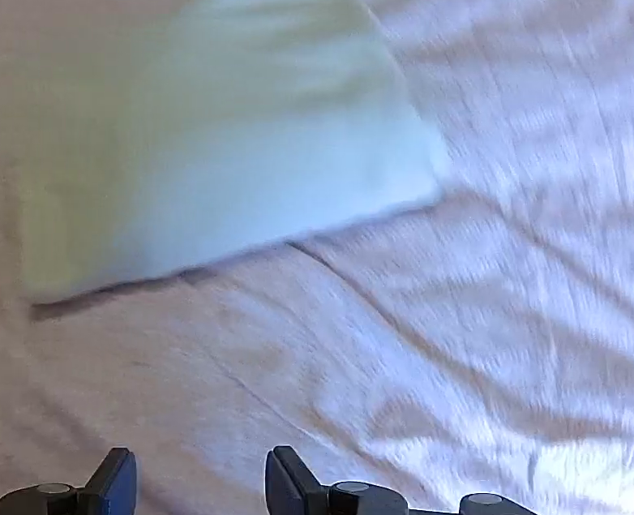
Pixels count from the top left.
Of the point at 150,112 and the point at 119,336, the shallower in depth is the point at 119,336.
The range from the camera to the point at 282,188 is 35.5 centimetres.
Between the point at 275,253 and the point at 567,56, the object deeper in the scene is the point at 567,56.
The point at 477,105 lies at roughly 37.7 centimetres from the camera.
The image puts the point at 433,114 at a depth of 37.4 centimetres.
